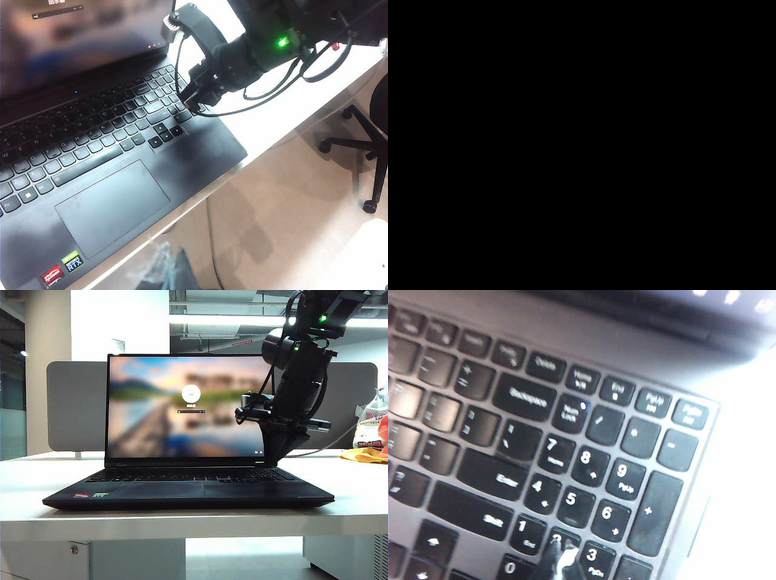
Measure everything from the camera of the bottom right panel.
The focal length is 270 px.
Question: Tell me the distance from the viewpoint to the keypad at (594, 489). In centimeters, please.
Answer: About 11.6 cm.

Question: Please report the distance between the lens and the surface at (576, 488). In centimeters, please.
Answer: About 11.7 cm.

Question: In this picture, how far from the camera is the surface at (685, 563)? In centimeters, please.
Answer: About 11.2 cm.

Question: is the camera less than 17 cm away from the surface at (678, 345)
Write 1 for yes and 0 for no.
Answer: 1

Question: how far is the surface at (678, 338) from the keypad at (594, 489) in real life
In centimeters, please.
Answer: About 7.2 cm.

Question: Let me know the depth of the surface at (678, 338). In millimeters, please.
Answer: About 114 mm.

